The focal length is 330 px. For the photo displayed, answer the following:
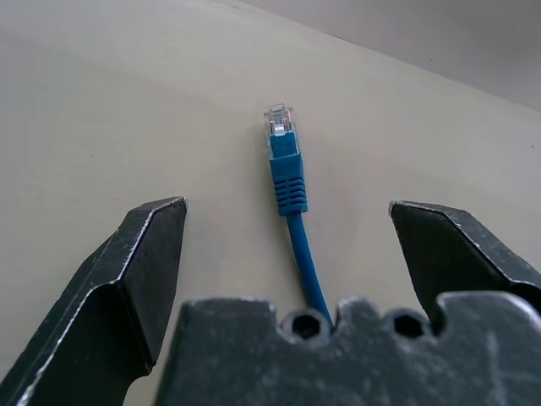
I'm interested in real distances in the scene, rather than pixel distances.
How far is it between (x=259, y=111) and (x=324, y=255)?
2.44 inches

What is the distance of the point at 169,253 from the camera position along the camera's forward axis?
0.273 feet

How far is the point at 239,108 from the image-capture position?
0.132 m

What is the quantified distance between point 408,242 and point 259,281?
4.7cm

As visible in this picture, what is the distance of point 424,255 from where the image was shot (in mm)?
84

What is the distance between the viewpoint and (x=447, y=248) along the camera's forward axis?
0.239 feet

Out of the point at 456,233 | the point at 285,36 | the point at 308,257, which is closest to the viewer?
the point at 456,233

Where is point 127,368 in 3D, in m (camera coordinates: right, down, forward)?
(-0.027, 0.032, 0.064)

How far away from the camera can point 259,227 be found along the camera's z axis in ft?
0.378

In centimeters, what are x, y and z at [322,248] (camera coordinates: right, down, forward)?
(2.0, 1.6, 11.6)

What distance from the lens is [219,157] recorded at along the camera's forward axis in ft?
0.400

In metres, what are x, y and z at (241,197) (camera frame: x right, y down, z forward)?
(-0.009, -0.002, 0.118)

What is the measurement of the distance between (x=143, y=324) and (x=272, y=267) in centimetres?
5.4

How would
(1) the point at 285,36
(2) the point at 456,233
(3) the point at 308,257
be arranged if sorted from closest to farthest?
(2) the point at 456,233
(3) the point at 308,257
(1) the point at 285,36

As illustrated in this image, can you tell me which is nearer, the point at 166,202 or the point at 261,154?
the point at 166,202

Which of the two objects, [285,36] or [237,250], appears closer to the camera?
[237,250]

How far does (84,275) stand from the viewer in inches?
2.37

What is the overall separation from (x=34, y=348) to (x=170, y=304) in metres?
0.033

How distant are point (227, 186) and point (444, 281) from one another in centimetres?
7.3

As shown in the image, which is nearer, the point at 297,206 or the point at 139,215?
the point at 139,215

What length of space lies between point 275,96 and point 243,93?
1.3 centimetres

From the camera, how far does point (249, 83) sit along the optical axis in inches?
5.45

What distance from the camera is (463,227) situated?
0.071 meters
